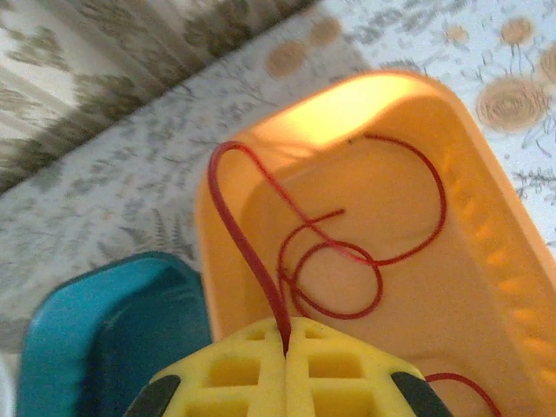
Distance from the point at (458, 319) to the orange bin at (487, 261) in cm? 3.8cm.
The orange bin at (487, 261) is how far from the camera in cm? 19.2cm.
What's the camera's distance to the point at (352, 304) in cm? 22.1cm.
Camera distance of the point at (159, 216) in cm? 31.2cm.
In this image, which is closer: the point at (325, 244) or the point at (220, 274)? The point at (220, 274).
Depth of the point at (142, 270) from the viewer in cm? 24.2cm.
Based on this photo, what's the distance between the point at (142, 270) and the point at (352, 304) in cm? 14.8cm.
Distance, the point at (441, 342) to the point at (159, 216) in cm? 24.6cm.
